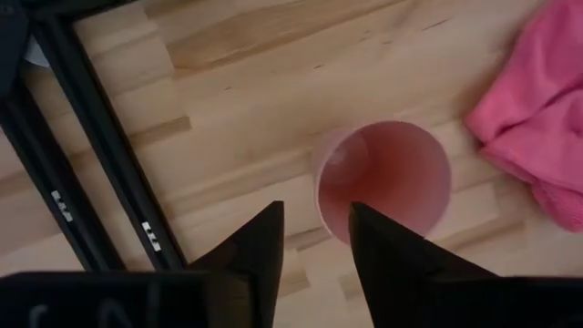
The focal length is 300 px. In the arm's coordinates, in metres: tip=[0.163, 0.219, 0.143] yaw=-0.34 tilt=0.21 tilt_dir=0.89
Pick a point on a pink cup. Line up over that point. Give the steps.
Pink cup: at (381, 164)
Where the gripper would land: (293, 162)
Offset right in the picture ≈ 0.066 m
Offset up in the picture ≈ 0.003 m
Picture right, in the arm's axes = (cos(yaw), sin(yaw)) = (cos(-0.34), sin(-0.34)) = (0.943, -0.333)
Picture up, in the arm's axes = (-sin(yaw), cos(yaw)) = (0.333, 0.943)
Move = offset right × picture right + offset up × picture up = 0.066 × (0.943, -0.333) + 0.003 × (0.333, 0.943) = (0.063, -0.019) m
New position = tip + move = (0.163, 0.219) + (0.063, -0.019) = (0.226, 0.200) m
Length of the move = √(0.063² + (-0.019)²) = 0.066 m
Lined up to begin with (within 0.02 m)? 0.066 ≥ 0.02, so no
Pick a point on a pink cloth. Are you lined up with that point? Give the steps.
Pink cloth: at (525, 121)
Where the gripper would land: (293, 162)
Offset right in the picture ≈ 0.201 m
Offset up in the picture ≈ 0.036 m
Picture right, in the arm's axes = (cos(yaw), sin(yaw)) = (cos(-0.34), sin(-0.34)) = (0.943, -0.333)
Picture up, in the arm's axes = (-sin(yaw), cos(yaw)) = (0.333, 0.943)
Move = offset right × picture right + offset up × picture up = 0.201 × (0.943, -0.333) + 0.036 × (0.333, 0.943) = (0.202, -0.033) m
New position = tip + move = (0.163, 0.219) + (0.202, -0.033) = (0.365, 0.186) m
Length of the move = √(0.202² + (-0.033)²) = 0.205 m
Lined up (within 0.02 m)? 0.205 ≥ 0.02, so no
